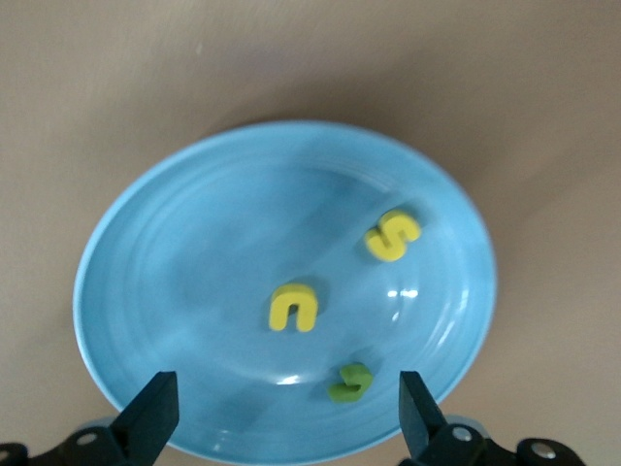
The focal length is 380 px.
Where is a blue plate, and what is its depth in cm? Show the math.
Position in the image: (262, 208)
Opposite edges: (75, 293), (494, 293)
Apparent size = 494 - 75 = 419 px
True size: about 19.0 cm
Depth = focal length * true size / apparent size = 380 * 19.0 / 419 = 17.2 cm
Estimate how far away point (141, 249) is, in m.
0.166
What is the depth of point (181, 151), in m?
0.136
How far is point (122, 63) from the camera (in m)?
0.145
